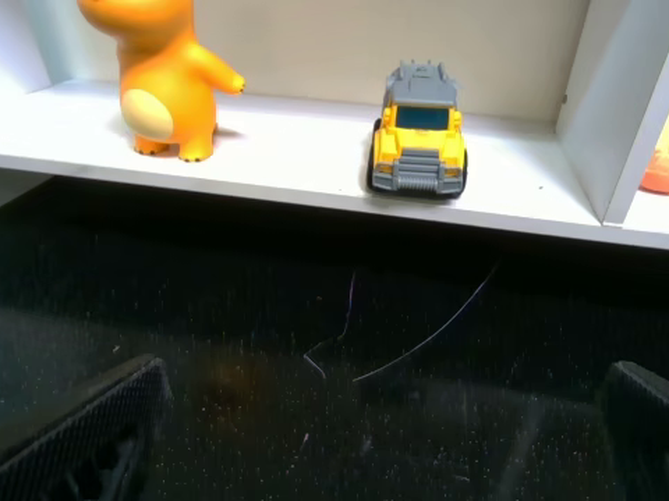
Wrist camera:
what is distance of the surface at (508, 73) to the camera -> ~16.4in
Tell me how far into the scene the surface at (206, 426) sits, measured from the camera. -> ~10.4in
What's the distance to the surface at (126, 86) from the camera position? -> ~12.2in
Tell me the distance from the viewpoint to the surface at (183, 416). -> ~10.6in
